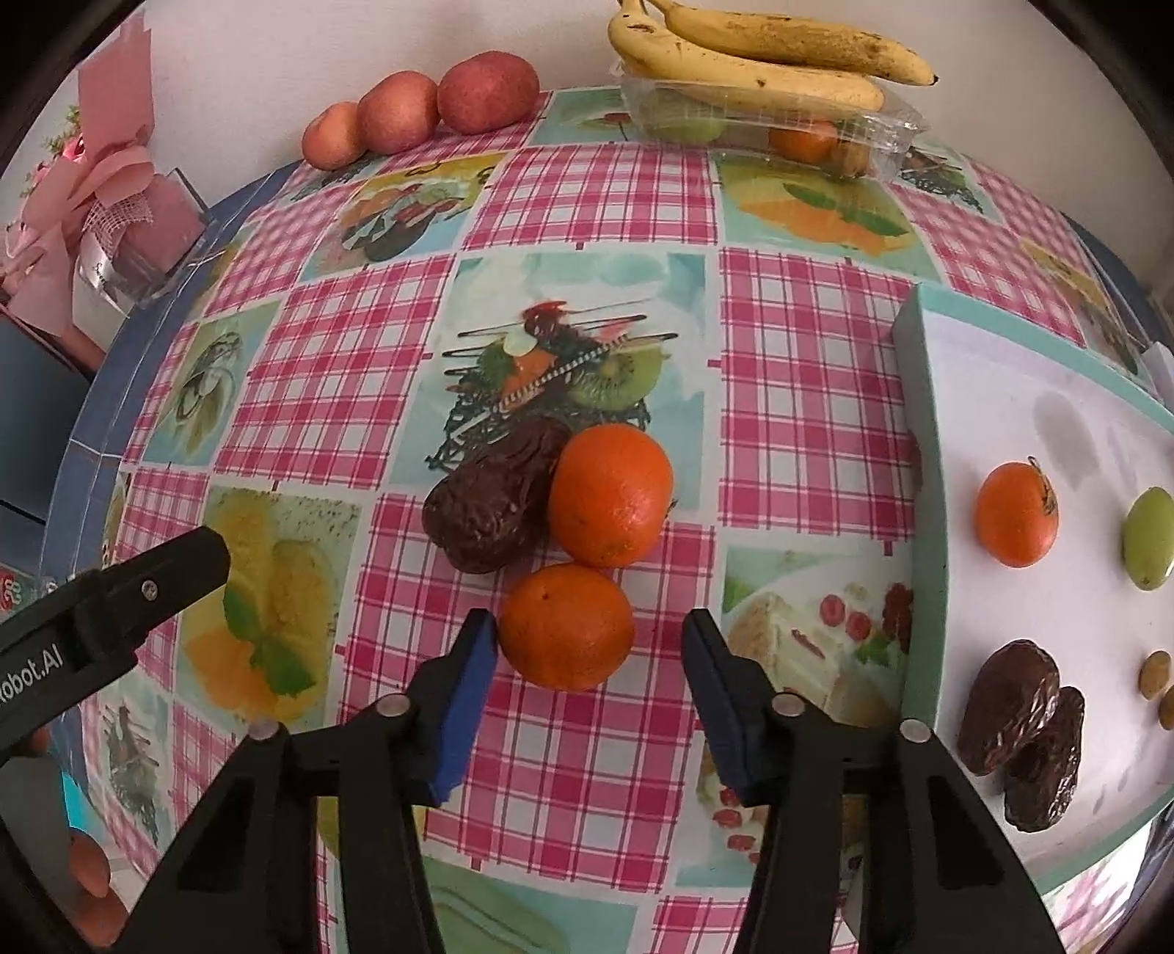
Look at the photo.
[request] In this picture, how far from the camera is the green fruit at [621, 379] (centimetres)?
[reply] The green fruit at [621, 379] sits about 16 centimetres away.
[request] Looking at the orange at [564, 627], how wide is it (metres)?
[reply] About 0.03 metres, judging by the image.
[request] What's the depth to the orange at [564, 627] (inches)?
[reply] Estimated at 4 inches.
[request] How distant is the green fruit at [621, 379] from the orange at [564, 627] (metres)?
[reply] It comes to 0.09 metres.
